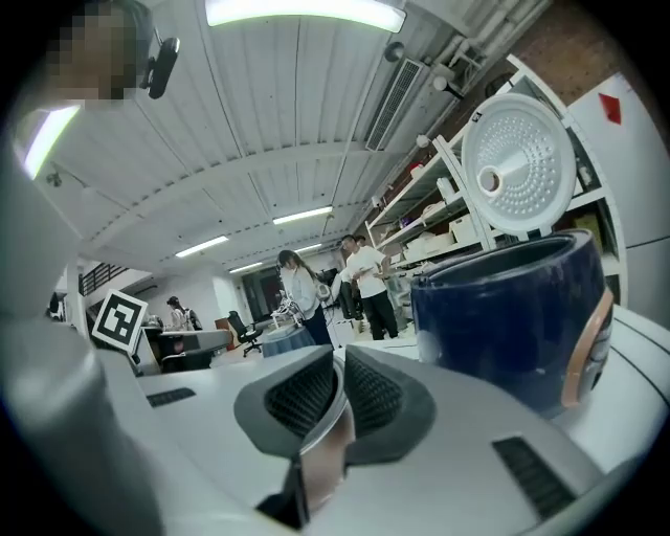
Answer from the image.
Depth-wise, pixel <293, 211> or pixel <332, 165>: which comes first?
pixel <332, 165>

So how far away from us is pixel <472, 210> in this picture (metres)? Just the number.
1.04

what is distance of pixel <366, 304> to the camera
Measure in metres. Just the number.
2.02

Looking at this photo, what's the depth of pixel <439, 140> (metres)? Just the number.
1.05

